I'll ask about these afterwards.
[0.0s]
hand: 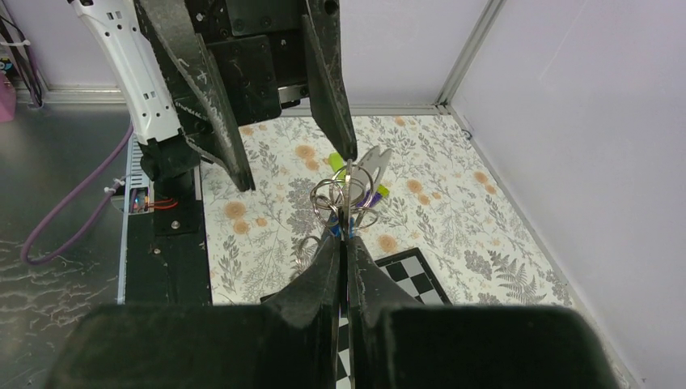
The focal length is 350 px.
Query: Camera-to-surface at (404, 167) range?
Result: It's about 84.6cm away.
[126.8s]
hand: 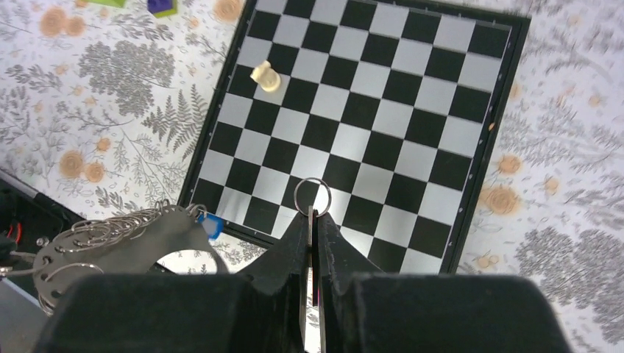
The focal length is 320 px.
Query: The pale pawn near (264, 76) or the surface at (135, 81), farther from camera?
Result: The surface at (135, 81) sits farther back.
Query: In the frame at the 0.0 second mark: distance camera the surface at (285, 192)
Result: Roughly 71.7cm.
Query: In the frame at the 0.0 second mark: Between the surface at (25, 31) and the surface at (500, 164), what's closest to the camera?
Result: The surface at (25, 31) is closest.
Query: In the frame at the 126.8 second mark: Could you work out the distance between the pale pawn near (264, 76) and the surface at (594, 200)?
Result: Around 36.0cm.
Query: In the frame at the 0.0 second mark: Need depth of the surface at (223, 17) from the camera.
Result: Roughly 18.5cm.
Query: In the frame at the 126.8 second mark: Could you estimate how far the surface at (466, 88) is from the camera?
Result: The depth is 32.9cm.
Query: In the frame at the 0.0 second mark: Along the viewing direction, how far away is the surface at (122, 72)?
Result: About 47.2cm from the camera.
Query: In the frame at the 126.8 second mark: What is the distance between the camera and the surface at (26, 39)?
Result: It's about 47.2cm away.
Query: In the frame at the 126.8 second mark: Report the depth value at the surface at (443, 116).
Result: Close to 33.0cm.
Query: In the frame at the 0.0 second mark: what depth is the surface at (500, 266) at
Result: 73.6cm from the camera.
